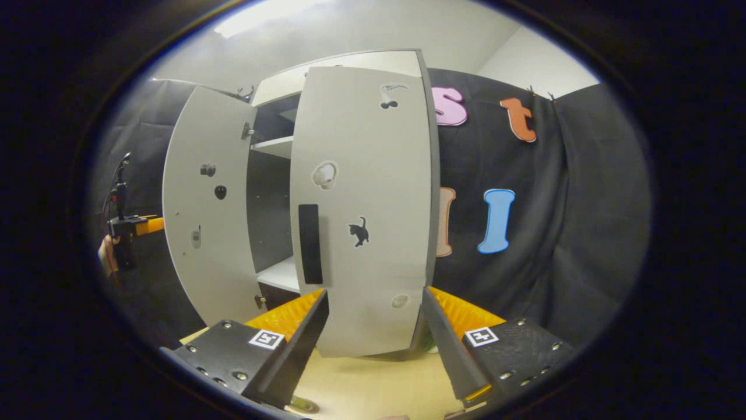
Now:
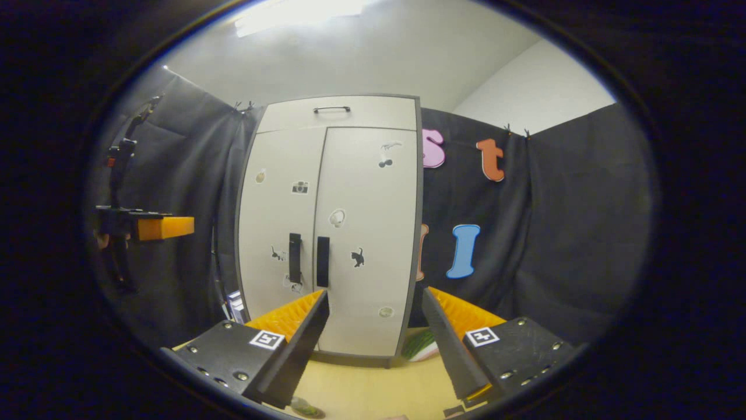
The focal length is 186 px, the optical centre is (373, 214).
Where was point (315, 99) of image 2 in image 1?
[306, 66]
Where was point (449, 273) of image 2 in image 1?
[480, 247]
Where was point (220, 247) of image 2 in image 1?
hidden
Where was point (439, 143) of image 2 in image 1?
[458, 101]
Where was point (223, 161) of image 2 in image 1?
hidden
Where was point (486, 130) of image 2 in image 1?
[509, 90]
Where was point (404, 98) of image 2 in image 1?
[404, 51]
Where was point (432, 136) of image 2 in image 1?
[449, 94]
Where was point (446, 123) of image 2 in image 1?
[463, 81]
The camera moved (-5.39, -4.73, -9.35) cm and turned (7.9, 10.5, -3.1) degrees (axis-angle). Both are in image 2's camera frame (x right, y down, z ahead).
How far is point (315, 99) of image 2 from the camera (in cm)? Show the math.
In image 1: (306, 66)
Lens distortion: too large to triangulate
Depth by eye: about 47.9 cm
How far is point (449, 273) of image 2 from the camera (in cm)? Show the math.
In image 1: (480, 247)
Lens distortion: too large to triangulate
Depth by eye: about 84.5 cm
